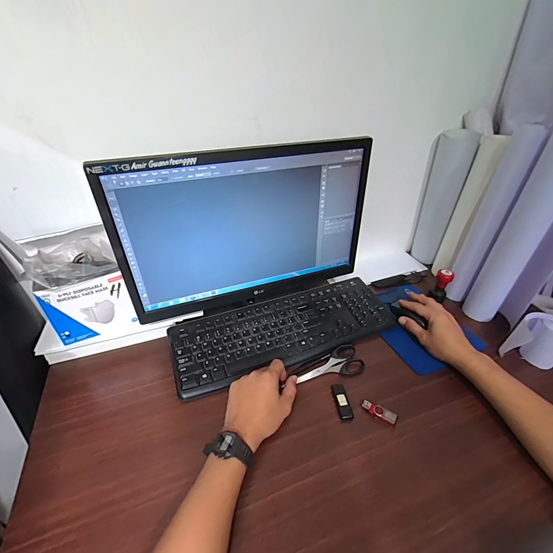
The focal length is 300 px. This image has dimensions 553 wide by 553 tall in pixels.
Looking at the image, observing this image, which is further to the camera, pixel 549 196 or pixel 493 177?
pixel 493 177

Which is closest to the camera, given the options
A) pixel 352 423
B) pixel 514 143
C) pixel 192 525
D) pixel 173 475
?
pixel 192 525

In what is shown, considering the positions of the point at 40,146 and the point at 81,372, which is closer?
the point at 40,146

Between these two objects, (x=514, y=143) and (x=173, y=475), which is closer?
(x=173, y=475)

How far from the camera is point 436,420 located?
0.467 meters

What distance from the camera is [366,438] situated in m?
0.436

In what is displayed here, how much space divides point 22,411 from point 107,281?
0.307m

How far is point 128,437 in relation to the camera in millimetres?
448

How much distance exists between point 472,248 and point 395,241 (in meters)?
0.273

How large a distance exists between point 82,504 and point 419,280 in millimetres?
784

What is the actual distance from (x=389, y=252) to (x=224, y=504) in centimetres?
79.9

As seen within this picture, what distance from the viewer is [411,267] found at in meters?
0.849

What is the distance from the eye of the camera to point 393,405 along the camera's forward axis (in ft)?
1.562

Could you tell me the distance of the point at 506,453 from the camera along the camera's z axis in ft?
1.419

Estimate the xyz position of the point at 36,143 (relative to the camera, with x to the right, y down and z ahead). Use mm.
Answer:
(-347, -192, 427)

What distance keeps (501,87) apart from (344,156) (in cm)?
45.7

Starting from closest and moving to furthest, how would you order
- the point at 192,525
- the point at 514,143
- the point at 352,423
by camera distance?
the point at 192,525 < the point at 352,423 < the point at 514,143

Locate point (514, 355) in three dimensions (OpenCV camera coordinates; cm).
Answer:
(45.8, 15.2, 56.8)

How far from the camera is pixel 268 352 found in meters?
0.549

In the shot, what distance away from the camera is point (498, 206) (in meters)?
0.573

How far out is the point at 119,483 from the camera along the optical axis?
0.398m

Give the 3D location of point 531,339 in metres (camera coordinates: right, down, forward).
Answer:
(0.445, 0.111, 0.515)

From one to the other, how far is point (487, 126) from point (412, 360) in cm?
55.4
